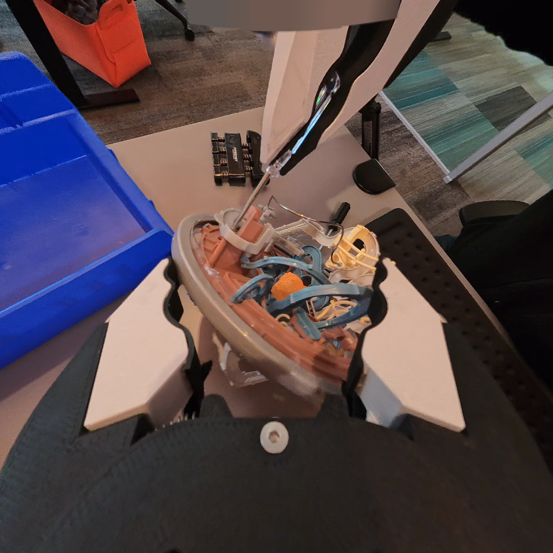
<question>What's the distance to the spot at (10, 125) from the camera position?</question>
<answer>23.1 cm</answer>
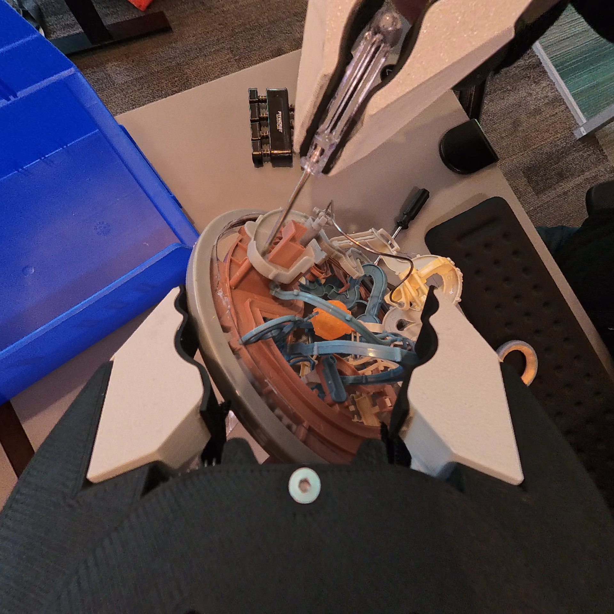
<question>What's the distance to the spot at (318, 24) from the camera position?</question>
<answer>7.8 cm</answer>
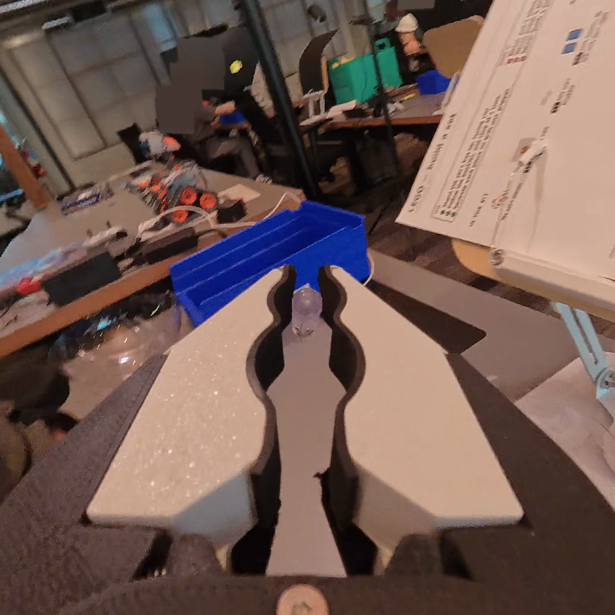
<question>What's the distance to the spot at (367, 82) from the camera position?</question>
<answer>307.1 cm</answer>
